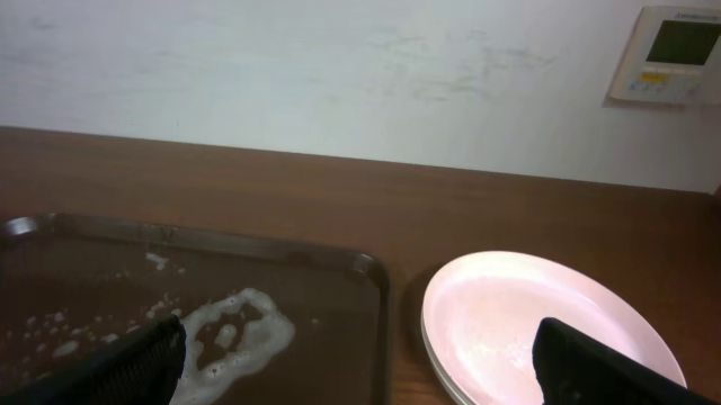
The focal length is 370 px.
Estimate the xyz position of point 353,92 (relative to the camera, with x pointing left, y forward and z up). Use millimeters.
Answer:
(6, 582, 173)

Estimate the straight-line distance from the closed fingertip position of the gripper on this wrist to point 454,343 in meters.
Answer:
0.23

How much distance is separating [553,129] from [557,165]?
6.6cm

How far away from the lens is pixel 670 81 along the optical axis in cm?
52.8

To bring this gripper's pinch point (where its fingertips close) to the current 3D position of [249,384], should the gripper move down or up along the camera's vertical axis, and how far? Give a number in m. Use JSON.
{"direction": "down", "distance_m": 0.095}

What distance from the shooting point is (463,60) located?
0.55 metres

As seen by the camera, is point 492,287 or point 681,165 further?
point 681,165

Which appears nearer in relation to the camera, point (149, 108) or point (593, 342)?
point (593, 342)

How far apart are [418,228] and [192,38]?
448mm

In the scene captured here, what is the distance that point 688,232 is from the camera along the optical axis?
19.63 inches

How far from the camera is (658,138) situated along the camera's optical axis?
583 millimetres

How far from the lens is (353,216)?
47.2 centimetres

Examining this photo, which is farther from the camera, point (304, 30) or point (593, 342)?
point (304, 30)

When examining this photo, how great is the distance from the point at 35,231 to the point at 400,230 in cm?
40.5

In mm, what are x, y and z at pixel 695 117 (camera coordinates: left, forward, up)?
(-526, 563, 130)

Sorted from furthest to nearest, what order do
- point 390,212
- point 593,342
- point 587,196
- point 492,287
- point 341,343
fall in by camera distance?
point 587,196 > point 390,212 > point 492,287 > point 341,343 > point 593,342

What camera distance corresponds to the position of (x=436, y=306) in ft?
1.04

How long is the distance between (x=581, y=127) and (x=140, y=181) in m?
0.68

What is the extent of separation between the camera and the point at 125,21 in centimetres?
55.3

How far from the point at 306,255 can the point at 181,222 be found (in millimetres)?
166

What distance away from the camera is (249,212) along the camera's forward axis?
463 millimetres

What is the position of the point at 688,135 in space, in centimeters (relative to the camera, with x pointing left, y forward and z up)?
(-52.9, 57.7, 10.5)

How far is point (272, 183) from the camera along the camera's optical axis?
53.5 centimetres

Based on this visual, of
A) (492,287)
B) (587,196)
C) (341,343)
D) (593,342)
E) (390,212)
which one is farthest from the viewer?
(587,196)

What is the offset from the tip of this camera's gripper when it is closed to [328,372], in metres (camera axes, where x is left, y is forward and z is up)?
(0.021, 0.176, -0.093)

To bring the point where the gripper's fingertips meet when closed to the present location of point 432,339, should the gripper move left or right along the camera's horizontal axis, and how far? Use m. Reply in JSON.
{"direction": "right", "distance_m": 0.059}

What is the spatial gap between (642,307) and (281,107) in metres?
0.54
